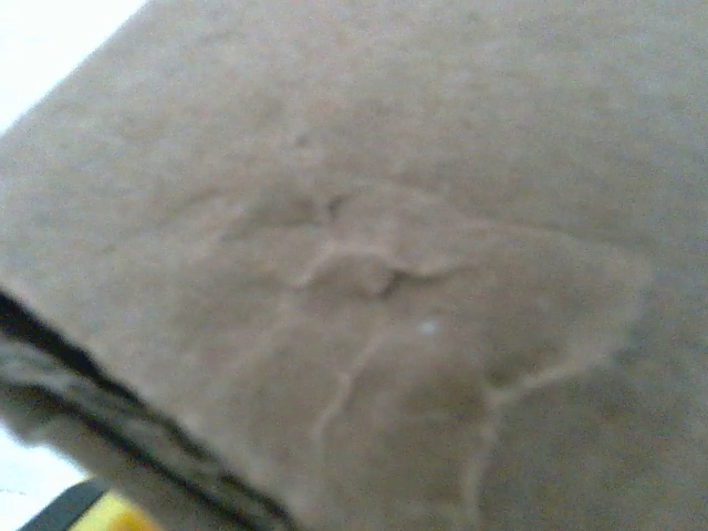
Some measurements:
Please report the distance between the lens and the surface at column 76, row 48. About 25.5 centimeters.
